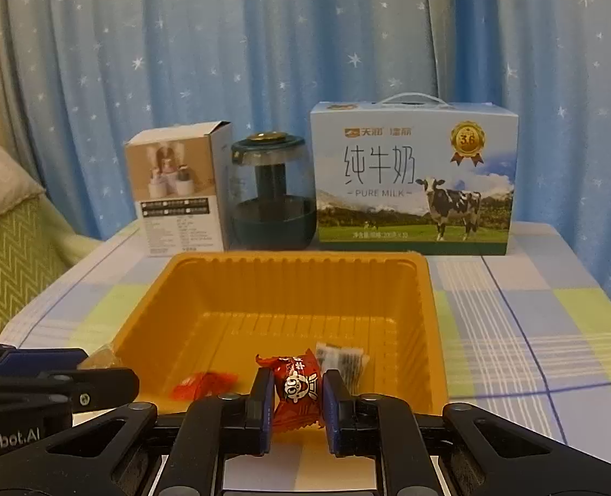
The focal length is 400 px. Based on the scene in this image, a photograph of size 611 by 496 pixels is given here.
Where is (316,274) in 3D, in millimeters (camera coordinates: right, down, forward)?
(12, 27, 418)

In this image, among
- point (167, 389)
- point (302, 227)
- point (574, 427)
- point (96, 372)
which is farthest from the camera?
point (302, 227)

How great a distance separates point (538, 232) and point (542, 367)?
0.346 metres

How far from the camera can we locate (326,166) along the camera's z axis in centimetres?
52.8

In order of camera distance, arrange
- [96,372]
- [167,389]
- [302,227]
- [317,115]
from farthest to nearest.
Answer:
[302,227]
[317,115]
[167,389]
[96,372]

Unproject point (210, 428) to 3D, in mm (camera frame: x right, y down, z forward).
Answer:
(-19, 37, 76)

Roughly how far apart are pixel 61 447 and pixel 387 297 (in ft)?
1.228

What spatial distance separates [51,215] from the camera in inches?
48.09

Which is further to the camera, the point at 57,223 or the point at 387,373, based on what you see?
the point at 57,223

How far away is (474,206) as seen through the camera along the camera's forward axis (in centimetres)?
52.1

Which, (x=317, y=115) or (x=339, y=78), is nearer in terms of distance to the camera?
(x=317, y=115)

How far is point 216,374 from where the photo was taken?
0.340 metres

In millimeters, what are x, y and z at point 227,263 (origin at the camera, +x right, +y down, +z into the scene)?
(-83, 16, 432)

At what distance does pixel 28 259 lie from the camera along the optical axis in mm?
1027

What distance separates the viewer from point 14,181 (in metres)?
1.016

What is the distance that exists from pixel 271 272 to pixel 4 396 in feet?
1.113

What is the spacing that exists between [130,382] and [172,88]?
0.924 m

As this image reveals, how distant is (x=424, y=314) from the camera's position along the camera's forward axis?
32.7 cm

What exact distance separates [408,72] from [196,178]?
38.0 centimetres

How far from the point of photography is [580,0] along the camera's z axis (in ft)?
1.580

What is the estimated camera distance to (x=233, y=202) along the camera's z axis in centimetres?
57.8

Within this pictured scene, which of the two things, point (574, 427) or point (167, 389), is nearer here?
point (574, 427)

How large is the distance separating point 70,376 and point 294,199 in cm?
45.7
